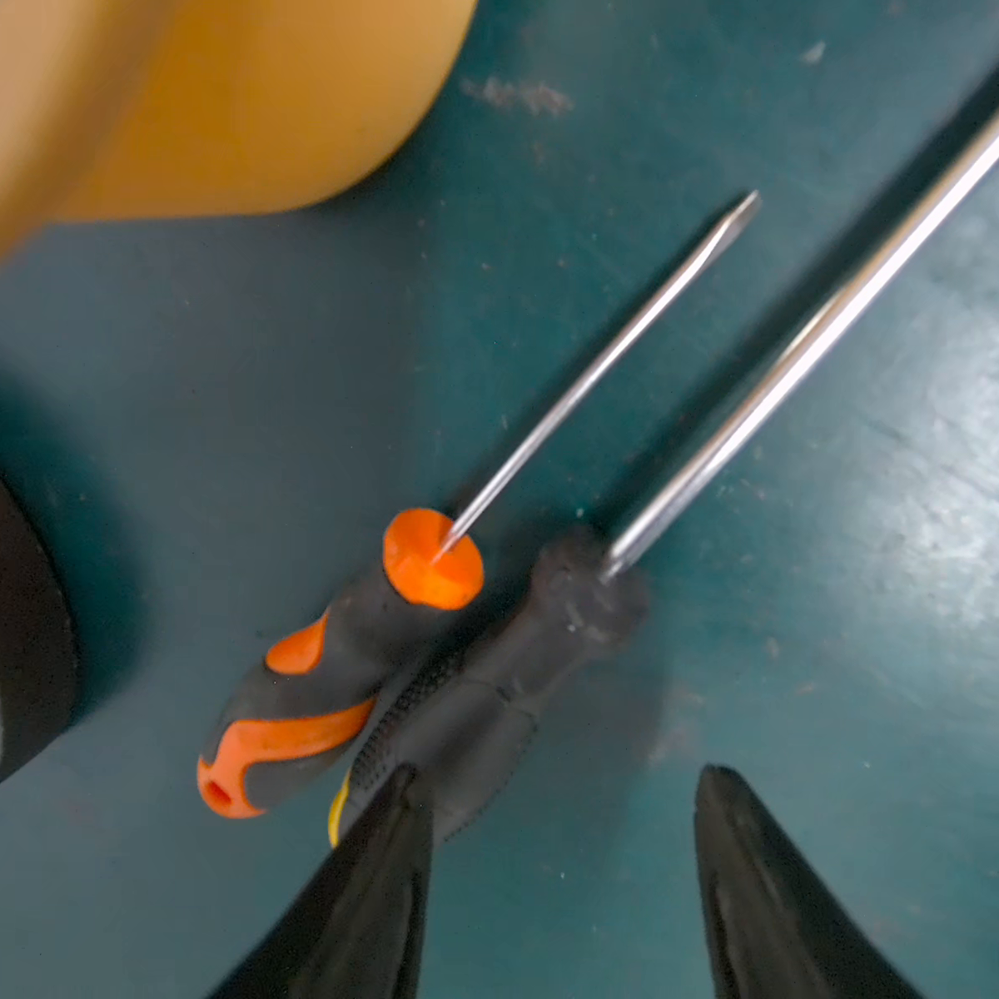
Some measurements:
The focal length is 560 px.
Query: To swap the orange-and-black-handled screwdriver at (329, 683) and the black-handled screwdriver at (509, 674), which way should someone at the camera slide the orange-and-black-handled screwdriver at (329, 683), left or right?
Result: Right
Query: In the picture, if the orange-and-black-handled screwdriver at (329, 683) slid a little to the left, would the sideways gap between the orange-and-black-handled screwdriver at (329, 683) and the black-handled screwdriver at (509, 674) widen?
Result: Yes
